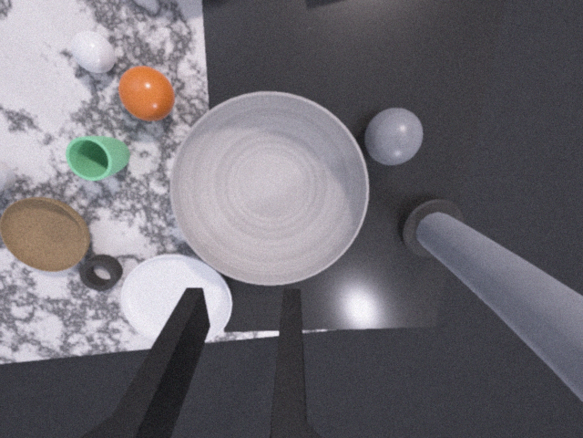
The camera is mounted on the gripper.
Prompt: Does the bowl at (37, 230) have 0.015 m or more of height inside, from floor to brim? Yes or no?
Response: Yes.

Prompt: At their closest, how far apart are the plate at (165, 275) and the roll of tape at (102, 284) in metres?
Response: 0.011

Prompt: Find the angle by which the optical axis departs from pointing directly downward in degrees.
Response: 19

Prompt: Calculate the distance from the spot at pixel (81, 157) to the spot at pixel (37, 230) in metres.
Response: 0.145

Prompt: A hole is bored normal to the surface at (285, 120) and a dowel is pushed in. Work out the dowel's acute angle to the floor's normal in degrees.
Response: 34

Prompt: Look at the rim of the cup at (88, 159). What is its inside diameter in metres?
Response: 0.041

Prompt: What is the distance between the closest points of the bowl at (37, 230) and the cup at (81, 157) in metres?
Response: 0.061

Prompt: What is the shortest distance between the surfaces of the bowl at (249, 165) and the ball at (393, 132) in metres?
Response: 0.020

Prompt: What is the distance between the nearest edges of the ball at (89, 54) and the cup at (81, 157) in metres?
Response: 0.067

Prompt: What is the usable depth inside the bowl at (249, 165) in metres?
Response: 0.064

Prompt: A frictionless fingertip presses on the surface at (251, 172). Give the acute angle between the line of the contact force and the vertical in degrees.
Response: 0

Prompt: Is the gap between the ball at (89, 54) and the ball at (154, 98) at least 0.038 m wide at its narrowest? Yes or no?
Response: No.

